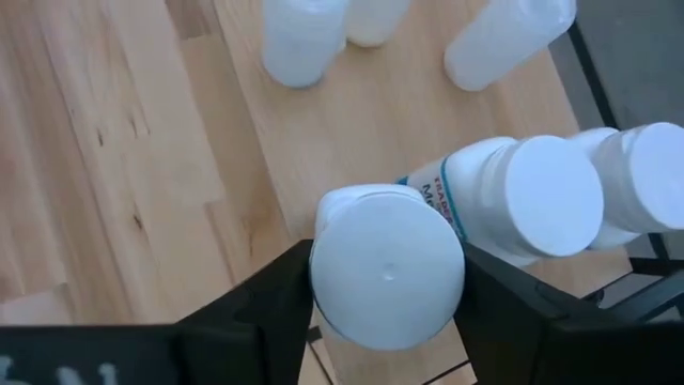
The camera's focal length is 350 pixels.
The surface at (262, 132) is further than the surface at (529, 308) by how much? Use centimeters. Number only. Answer: 10.7
Please estimate how far the surface at (174, 318) lies from the surface at (262, 132). Use centimeters. Number only. Answer: 19.6
Work out how far the surface at (602, 175) is from the camera's viewpoint. Use centimeters. Number only. Answer: 12.6
Q: distance between the surface at (602, 175) and the surface at (529, 308)? Use centimeters. Number only. Answer: 9.3
Tell me which of the surface at (566, 43) and the surface at (230, 282) is more distant from the lens. Answer: surface at (566, 43)
